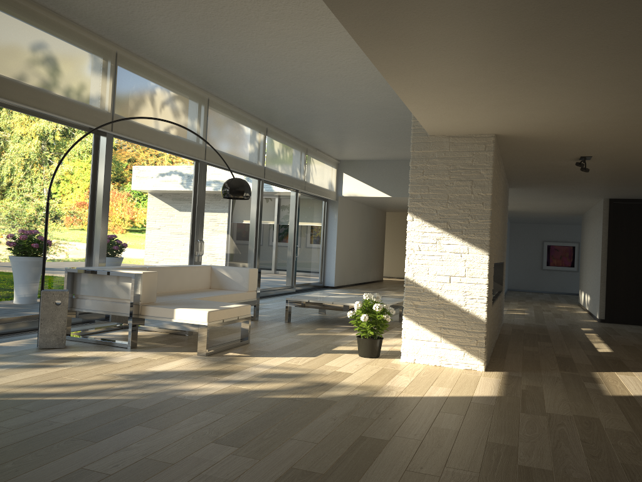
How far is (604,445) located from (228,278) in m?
4.73

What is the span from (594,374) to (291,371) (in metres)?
2.54

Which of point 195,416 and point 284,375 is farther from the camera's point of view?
point 284,375

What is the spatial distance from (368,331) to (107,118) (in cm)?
363

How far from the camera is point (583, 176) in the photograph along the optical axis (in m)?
6.59

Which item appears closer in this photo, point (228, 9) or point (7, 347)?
point (7, 347)

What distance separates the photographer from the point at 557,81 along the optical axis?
10.4 ft

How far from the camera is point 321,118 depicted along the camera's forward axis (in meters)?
9.09

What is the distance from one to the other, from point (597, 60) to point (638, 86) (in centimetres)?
57

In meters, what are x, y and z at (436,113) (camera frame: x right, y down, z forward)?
(0.83, -0.87, 4.03)

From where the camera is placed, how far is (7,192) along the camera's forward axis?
508 cm

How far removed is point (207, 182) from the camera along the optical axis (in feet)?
26.4

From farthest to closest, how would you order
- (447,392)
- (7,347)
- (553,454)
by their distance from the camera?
(7,347), (447,392), (553,454)

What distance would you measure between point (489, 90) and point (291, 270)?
819 centimetres

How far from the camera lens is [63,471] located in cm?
221

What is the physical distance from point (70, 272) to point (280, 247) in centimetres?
588

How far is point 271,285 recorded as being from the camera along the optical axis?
10.4 meters

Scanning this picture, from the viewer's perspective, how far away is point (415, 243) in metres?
4.79

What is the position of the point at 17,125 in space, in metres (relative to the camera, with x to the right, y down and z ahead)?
(-2.81, -1.01, 5.15)

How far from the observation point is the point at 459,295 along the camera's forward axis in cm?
464

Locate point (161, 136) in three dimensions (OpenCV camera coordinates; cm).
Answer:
(-198, -121, 690)

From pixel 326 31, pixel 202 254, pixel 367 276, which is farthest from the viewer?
pixel 367 276

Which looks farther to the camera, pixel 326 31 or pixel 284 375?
pixel 326 31
